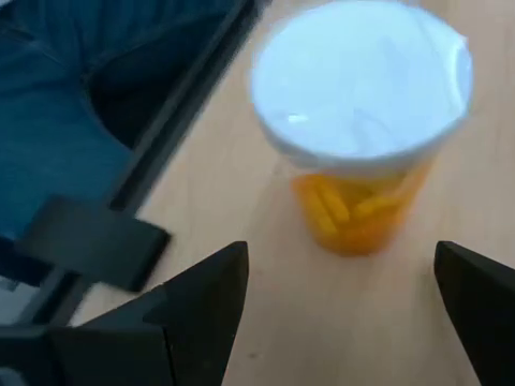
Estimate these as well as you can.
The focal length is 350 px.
[request] please estimate depth for the upright amber bottle at <359, 119>
Give it in m. Format: JSON
[reply] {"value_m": 0.066}
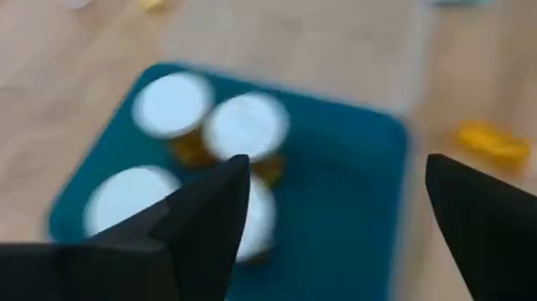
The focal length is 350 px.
[request] please estimate depth for the teal bin at <350, 182>
Give it in m. Format: JSON
[reply] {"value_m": 0.263}
